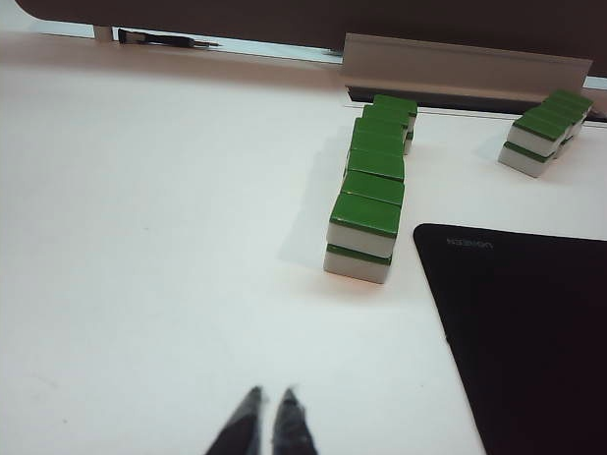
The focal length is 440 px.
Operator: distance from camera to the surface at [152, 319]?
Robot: Roughly 25 centimetres
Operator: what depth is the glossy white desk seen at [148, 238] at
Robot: Roughly 31 centimetres
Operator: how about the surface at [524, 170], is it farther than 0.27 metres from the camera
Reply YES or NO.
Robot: YES
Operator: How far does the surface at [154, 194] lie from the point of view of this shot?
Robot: Roughly 35 centimetres
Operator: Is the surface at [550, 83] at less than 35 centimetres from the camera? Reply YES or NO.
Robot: NO
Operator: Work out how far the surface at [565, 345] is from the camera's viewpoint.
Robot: Roughly 27 centimetres
